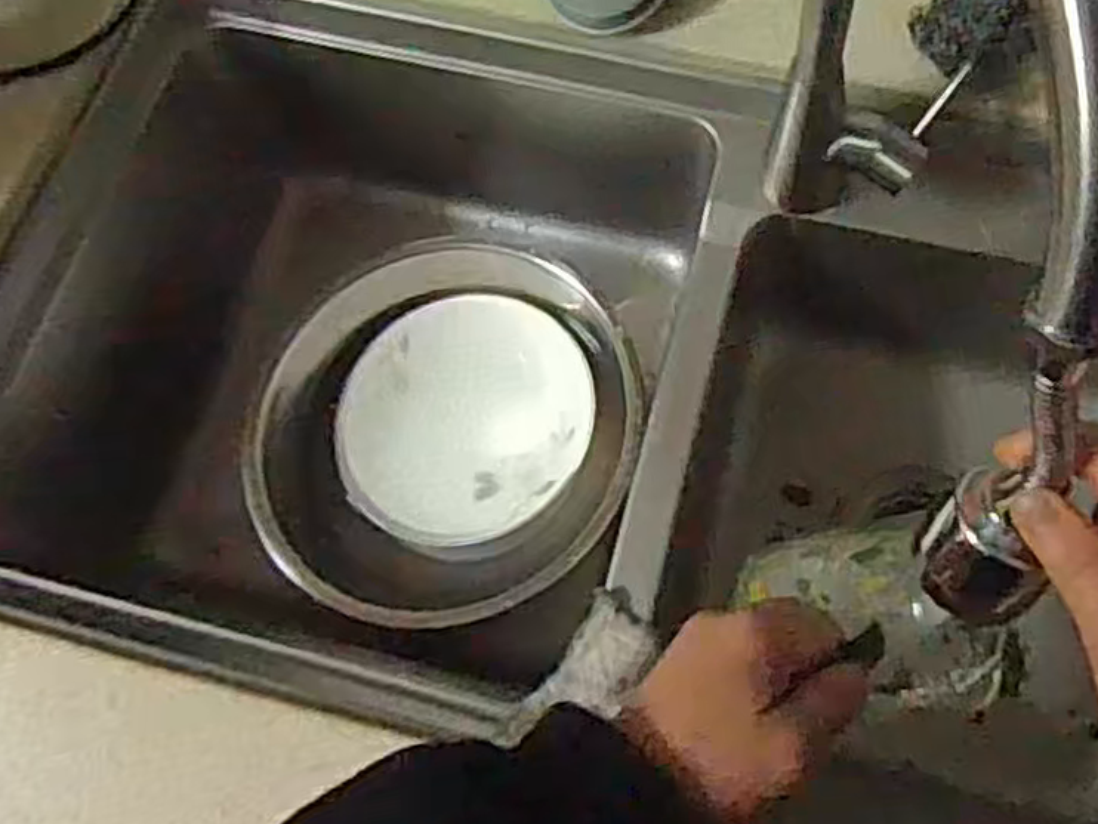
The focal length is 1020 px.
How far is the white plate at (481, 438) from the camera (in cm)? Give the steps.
Endpoints: (334, 422), (596, 422)
Real size ≈ 18.3 cm
Apparent size = 596 - 334 = 262 px
Depth = focal length × real size / apparent size = 1020 × 18.3 / 262 = 71.2 cm
